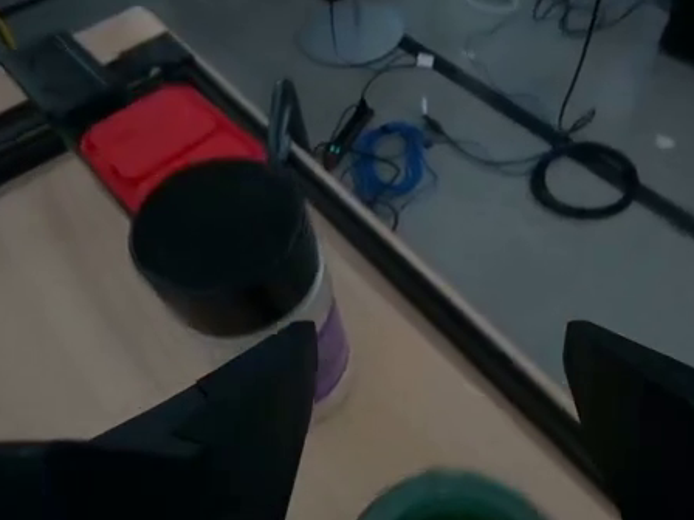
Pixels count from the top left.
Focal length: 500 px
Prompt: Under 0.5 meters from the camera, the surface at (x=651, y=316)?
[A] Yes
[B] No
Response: B

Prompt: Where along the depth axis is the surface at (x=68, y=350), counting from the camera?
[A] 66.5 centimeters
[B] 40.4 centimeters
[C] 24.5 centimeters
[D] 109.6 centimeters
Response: C

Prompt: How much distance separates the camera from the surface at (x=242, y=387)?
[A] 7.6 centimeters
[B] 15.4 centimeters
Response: A

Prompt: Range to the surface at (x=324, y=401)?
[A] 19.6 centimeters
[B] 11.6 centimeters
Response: A

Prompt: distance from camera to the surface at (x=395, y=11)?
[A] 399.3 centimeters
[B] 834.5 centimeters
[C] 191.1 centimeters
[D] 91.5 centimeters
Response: C

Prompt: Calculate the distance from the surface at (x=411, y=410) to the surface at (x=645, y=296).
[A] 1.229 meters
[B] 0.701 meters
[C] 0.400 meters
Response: A

